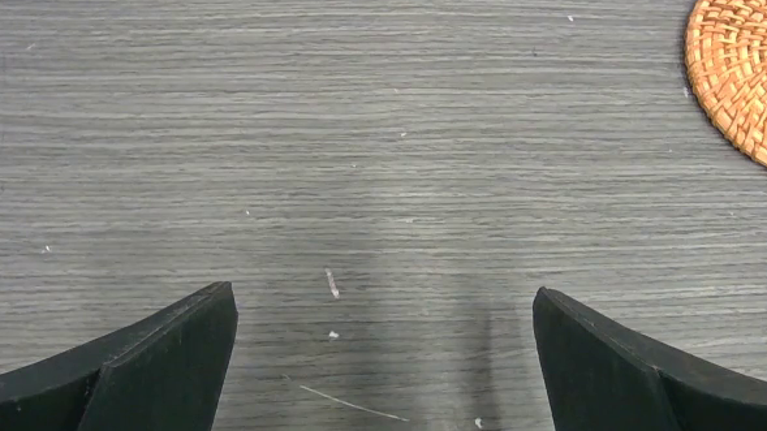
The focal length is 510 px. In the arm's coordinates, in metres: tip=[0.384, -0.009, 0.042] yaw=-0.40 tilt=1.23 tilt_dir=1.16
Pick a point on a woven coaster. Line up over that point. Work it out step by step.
Woven coaster: at (755, 63)
Spot straight below the gripper: (382, 316)
Offset right in the image ≈ 0.150 m
Offset up in the image ≈ 0.103 m
Image right, in the arm's axes = (cos(yaw), sin(yaw)) = (cos(-0.40), sin(-0.40)) = (0.921, -0.389)
Image up, in the arm's axes = (-sin(yaw), cos(yaw)) = (0.389, 0.921)
Move = offset right · image right + offset up · image up = 0.150 · (0.921, -0.389) + 0.103 · (0.389, 0.921) = (0.178, 0.037) m
New position = tip + move = (0.384, -0.009) + (0.178, 0.037) = (0.562, 0.028) m
Length of the move = √(0.178² + 0.037²) = 0.182 m
Lined up to begin with (within 0.02 m)? 0.182 ≥ 0.02, so no
